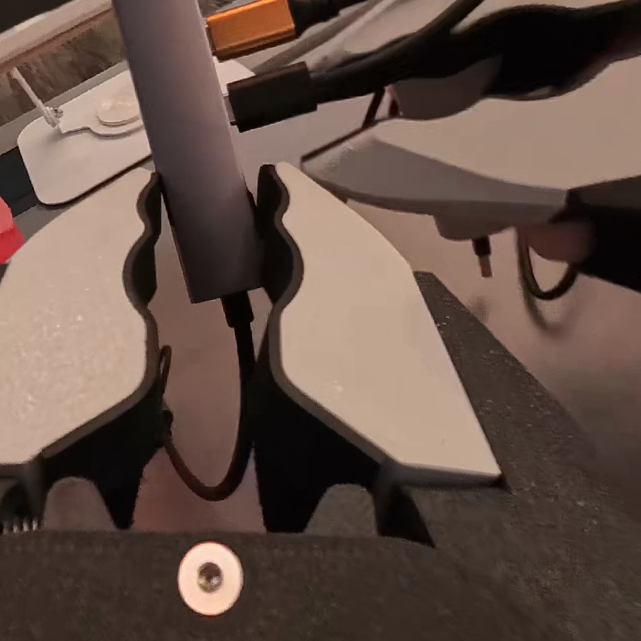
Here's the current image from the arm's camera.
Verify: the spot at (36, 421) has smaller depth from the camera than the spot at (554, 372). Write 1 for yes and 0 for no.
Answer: 1
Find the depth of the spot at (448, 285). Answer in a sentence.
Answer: The camera is separated from the spot at (448, 285) by 308 mm.
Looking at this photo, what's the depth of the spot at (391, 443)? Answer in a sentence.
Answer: Looking through the camera, the spot at (391, 443) is about 73 mm away.
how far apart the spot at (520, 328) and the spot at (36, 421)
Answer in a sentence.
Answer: In the real scene, the spot at (520, 328) and the spot at (36, 421) are separated by 259 mm, point to point.
